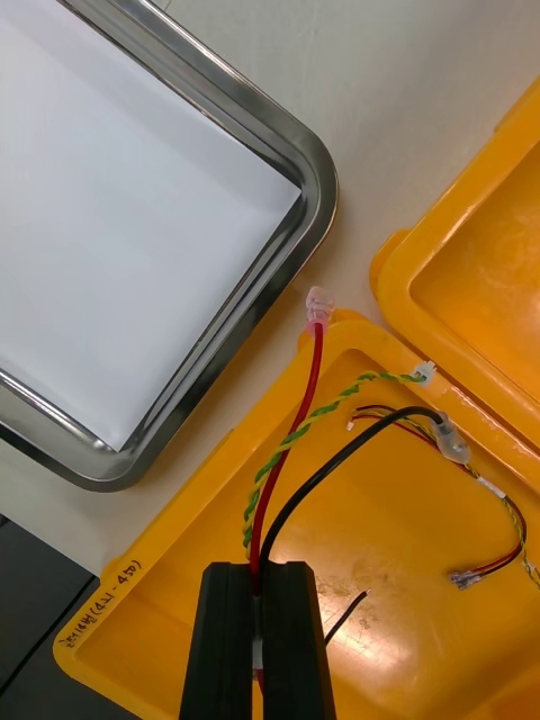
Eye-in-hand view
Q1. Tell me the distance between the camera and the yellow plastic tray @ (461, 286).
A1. 10.5 inches

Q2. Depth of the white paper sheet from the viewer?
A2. 10.5 inches

